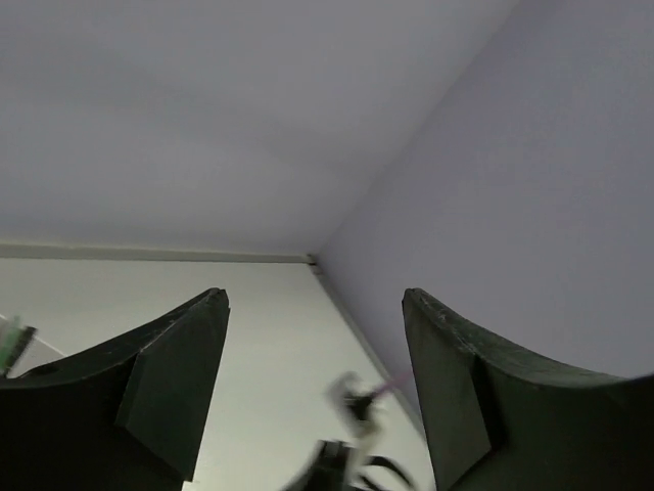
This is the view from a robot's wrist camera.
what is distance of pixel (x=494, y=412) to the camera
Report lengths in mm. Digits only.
68
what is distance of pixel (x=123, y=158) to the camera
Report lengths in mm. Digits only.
555
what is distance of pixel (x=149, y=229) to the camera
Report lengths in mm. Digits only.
678
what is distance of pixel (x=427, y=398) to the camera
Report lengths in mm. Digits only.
115
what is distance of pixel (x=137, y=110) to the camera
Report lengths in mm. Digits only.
515
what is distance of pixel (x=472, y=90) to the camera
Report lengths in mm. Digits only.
766
